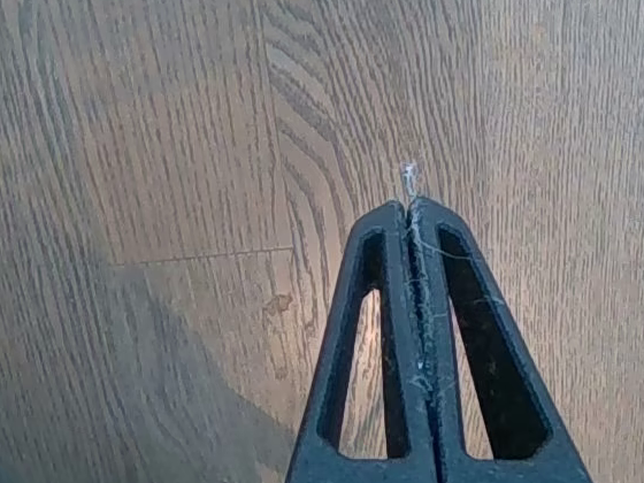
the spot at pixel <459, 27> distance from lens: 42 cm
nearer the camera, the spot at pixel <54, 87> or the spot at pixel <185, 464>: the spot at pixel <54, 87>
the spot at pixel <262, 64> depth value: 44 cm
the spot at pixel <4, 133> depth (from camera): 46 cm
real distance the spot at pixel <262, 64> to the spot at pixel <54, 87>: 13 cm
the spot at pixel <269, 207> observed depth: 47 cm
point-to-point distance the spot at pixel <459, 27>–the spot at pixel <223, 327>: 25 cm
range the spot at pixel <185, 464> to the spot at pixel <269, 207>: 22 cm
